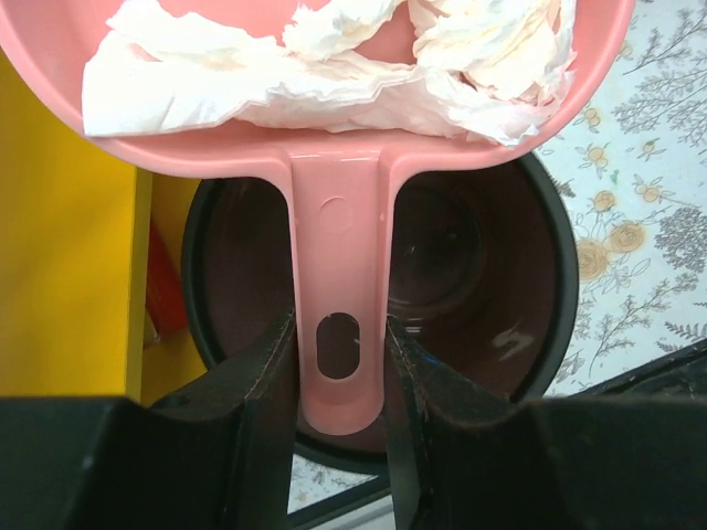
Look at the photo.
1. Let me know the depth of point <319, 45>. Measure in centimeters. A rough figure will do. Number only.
11
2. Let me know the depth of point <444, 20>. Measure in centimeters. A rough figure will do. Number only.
11
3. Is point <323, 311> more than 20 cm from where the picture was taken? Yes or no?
no
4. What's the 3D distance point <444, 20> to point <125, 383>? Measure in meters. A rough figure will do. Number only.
0.20
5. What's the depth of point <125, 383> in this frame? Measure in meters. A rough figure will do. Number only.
0.21
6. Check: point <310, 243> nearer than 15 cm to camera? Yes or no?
yes
